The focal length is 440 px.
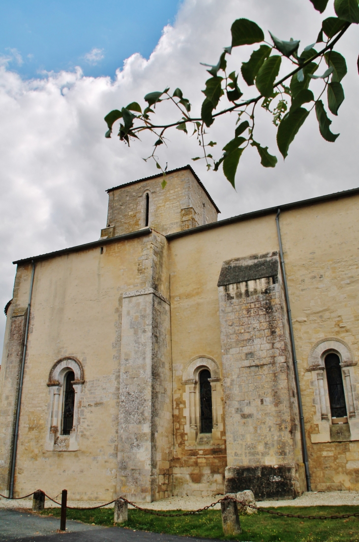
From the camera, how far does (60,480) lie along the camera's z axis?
12.6 metres

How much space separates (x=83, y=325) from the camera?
46.3 feet

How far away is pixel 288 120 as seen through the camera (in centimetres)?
176

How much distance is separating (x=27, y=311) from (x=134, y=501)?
24.2 ft

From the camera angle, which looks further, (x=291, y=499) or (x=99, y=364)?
(x=99, y=364)

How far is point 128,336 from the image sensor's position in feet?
41.6

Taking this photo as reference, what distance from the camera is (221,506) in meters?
7.12

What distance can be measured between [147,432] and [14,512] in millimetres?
3563

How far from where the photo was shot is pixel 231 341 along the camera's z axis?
11391 millimetres

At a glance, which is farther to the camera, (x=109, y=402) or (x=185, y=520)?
(x=109, y=402)

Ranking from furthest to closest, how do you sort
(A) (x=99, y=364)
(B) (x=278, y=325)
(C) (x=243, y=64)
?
(A) (x=99, y=364)
(B) (x=278, y=325)
(C) (x=243, y=64)

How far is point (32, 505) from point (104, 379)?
362cm

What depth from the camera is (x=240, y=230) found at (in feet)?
45.0

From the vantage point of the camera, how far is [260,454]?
33.1 ft

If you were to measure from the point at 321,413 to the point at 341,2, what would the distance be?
1063 cm

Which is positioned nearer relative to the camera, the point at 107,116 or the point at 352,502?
the point at 107,116

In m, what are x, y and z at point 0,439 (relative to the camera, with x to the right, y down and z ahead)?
(-5.53, 5.22, 13.73)

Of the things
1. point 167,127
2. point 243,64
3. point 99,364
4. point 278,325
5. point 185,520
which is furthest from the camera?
point 99,364

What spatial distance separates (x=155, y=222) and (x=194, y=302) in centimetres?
585

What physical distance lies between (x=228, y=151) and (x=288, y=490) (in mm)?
9333

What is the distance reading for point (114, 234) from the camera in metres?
19.1

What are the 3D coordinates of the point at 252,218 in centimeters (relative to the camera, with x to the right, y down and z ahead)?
(223, -160, 1359)

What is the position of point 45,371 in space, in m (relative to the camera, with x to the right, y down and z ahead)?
(-4.25, 3.20, 14.15)
